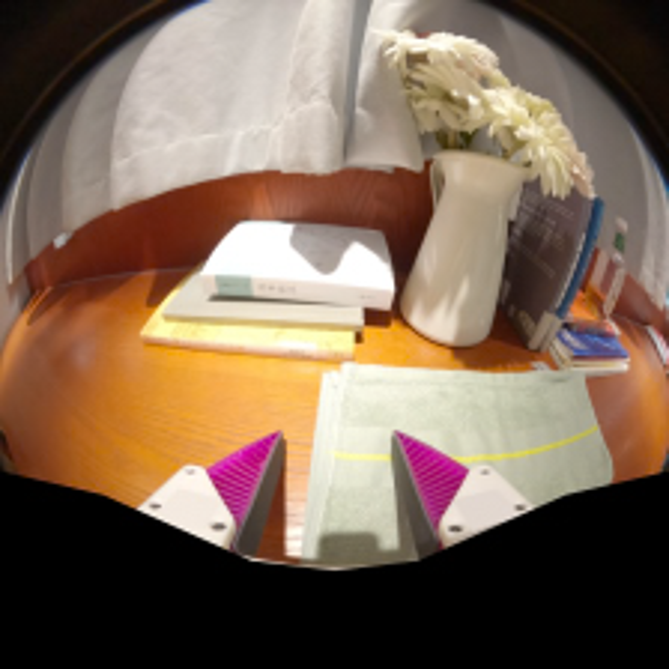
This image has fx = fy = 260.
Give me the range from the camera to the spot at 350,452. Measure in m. 0.192 m
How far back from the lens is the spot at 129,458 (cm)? 16.5 cm
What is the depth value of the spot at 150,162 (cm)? 18.9 cm
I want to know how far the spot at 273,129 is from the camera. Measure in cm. 27.1 cm
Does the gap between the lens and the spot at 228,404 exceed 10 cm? yes
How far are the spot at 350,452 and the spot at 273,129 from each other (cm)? 39.7 cm
